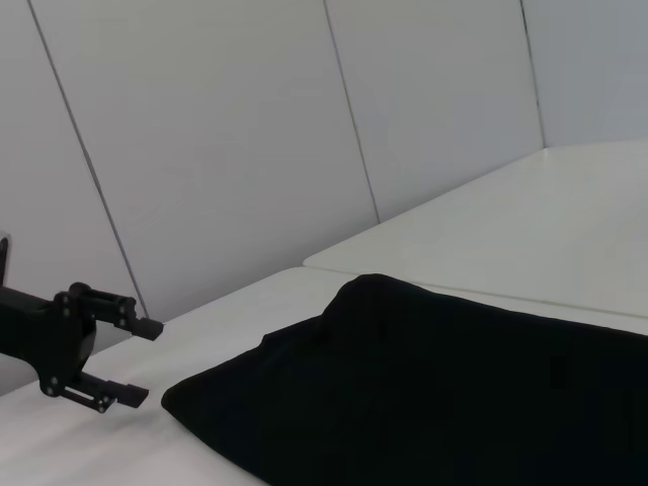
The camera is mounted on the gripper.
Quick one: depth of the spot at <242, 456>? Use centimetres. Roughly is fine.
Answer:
42cm
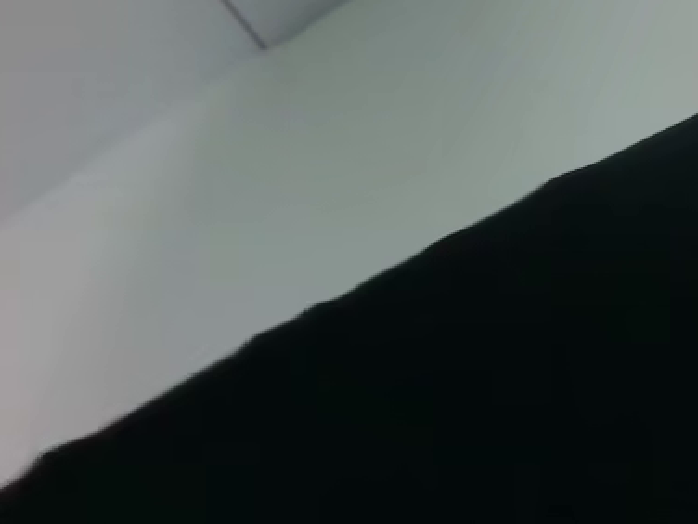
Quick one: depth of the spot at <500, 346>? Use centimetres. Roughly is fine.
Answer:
40cm
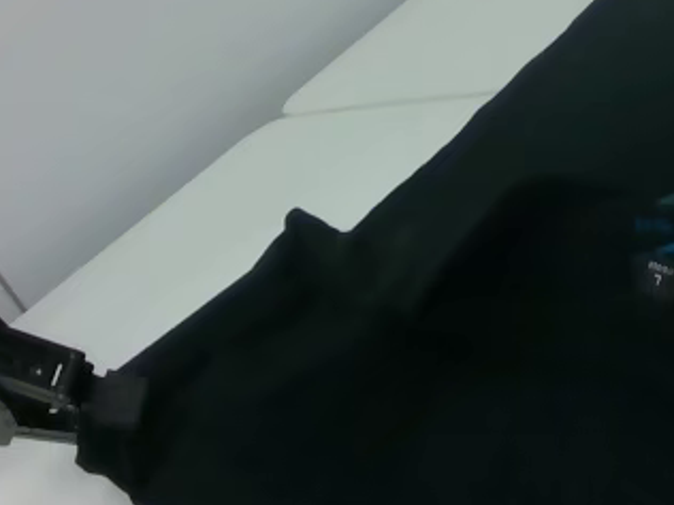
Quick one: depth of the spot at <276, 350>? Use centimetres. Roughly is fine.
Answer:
55cm
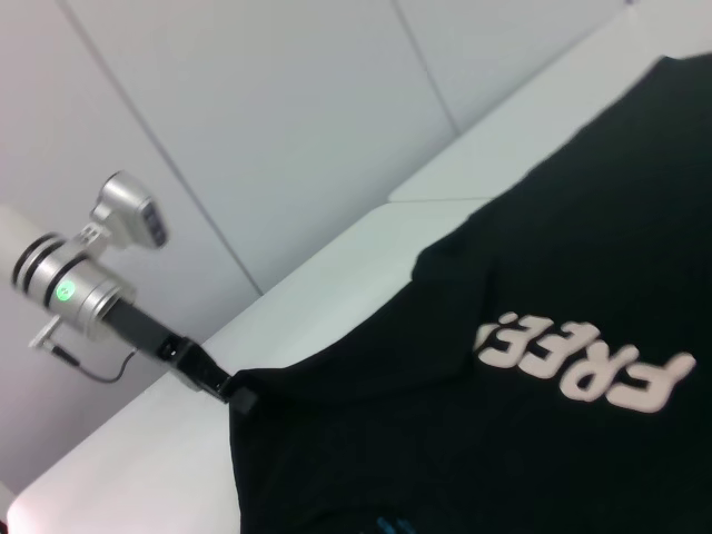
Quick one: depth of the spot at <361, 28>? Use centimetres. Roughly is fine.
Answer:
96cm
